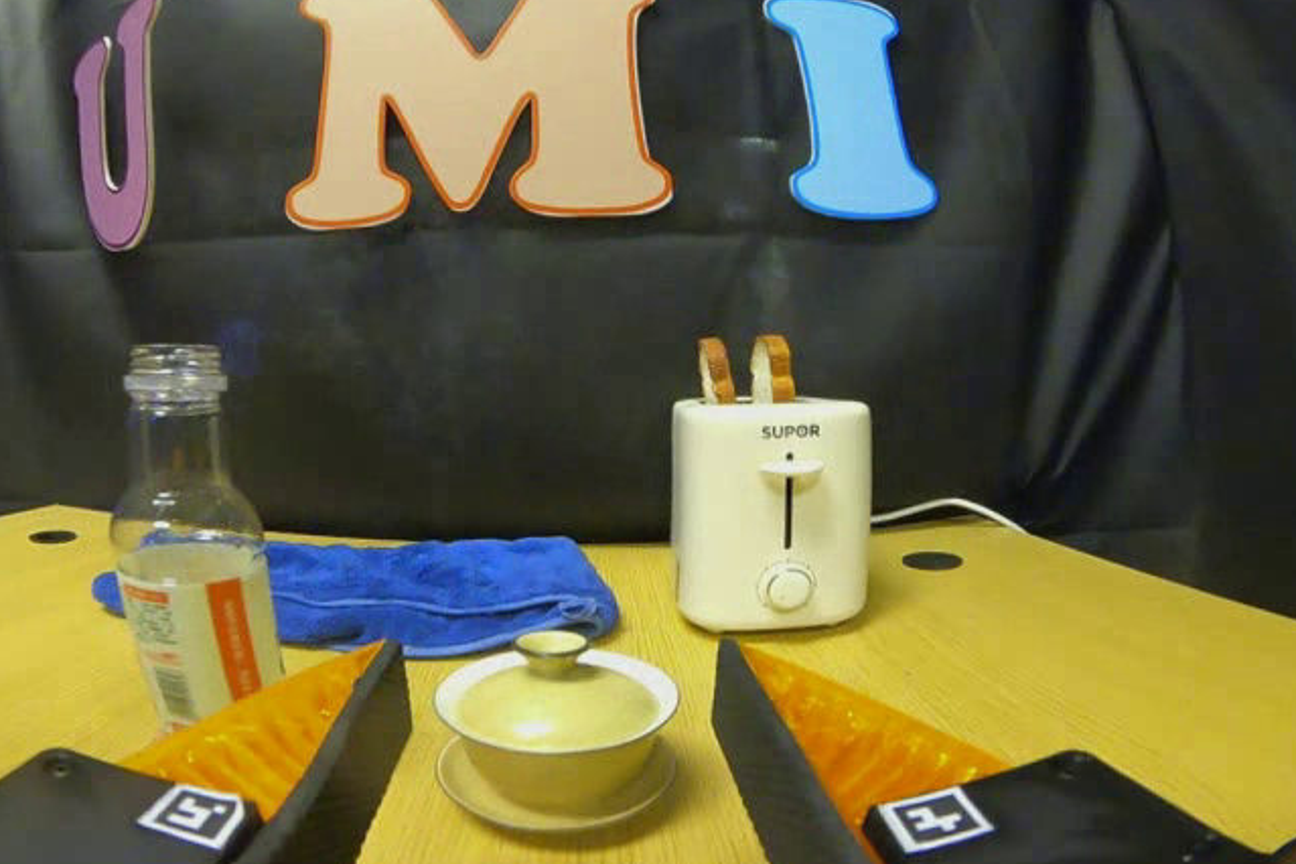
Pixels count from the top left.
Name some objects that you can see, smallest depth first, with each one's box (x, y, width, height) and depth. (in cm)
clear glass bottle: [112, 345, 172, 387]; 18.3 cm
white lidded bowl: [434, 631, 245, 182]; 18.6 cm
white saucer: [434, 738, 243, 96]; 20.7 cm
white toaster: [671, 398, 201, 235]; 37.2 cm
blue towel: [266, 537, 353, 120]; 40.2 cm
bread slice: [750, 335, 45, 69]; 46.6 cm

